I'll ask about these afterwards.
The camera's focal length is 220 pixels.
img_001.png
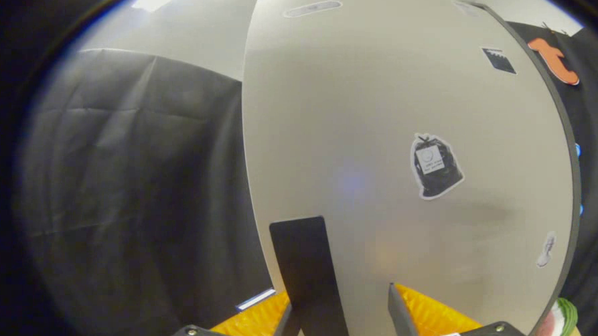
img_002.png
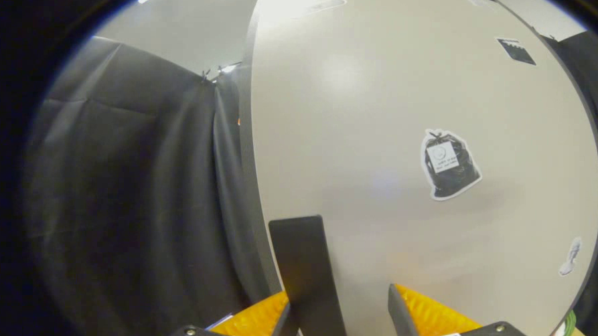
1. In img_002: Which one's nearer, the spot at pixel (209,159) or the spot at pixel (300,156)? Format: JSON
{"estimate": "spot at pixel (300,156)"}
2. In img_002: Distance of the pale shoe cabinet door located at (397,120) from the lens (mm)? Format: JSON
{"estimate_mm": 144}
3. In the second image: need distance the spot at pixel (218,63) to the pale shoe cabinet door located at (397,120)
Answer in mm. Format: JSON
{"estimate_mm": 1035}
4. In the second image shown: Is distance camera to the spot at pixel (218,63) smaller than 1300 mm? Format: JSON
{"estimate": true}
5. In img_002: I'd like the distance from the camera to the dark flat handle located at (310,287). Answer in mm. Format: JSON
{"estimate_mm": 107}
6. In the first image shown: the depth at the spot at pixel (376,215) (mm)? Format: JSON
{"estimate_mm": 137}
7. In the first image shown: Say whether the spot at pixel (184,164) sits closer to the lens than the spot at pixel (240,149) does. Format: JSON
{"estimate": true}
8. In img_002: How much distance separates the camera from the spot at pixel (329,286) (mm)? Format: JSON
{"estimate_mm": 105}
